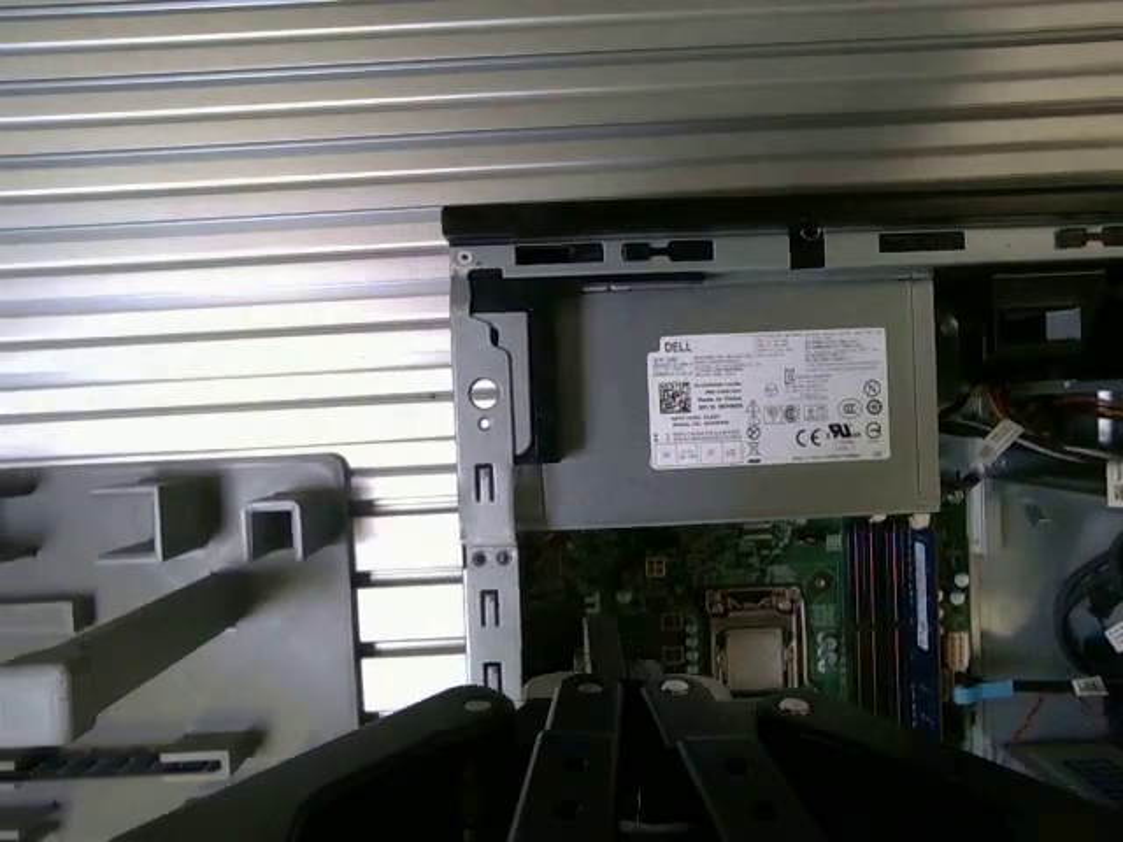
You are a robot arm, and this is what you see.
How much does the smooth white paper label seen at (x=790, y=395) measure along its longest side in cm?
About 7.7 centimetres

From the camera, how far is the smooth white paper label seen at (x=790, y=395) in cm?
About 22.4 centimetres

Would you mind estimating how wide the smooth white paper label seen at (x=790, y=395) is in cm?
About 4.2 centimetres

